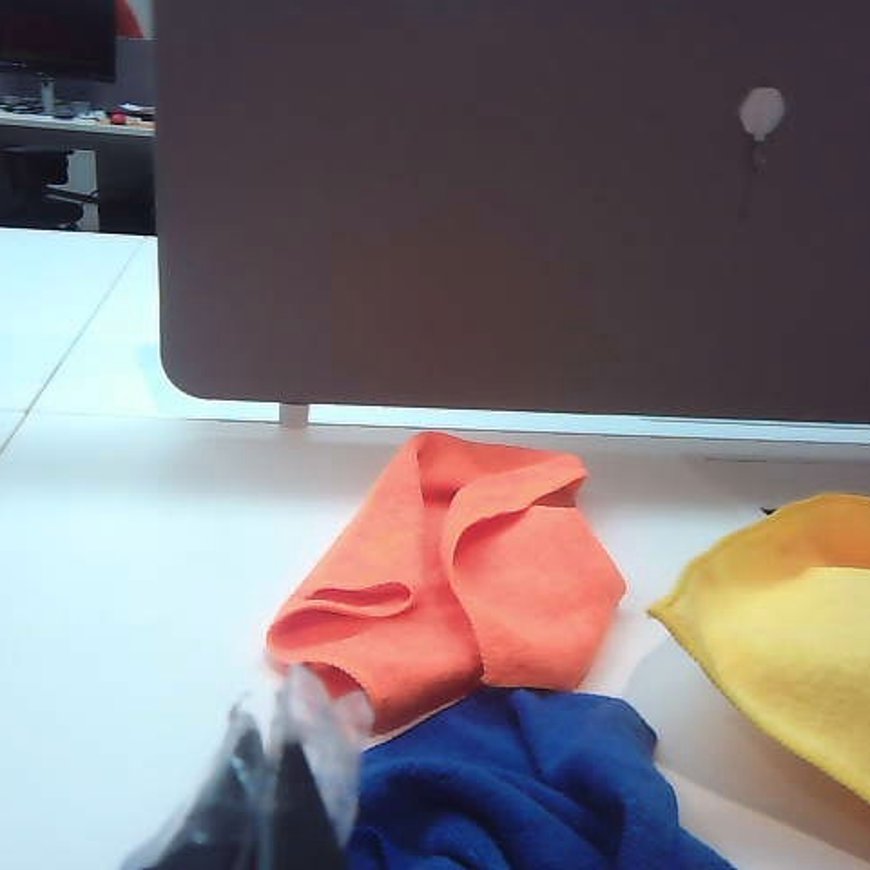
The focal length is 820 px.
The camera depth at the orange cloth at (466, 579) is 41.2cm.
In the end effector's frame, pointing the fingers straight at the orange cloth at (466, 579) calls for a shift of 6.7cm right and 18.3cm down.
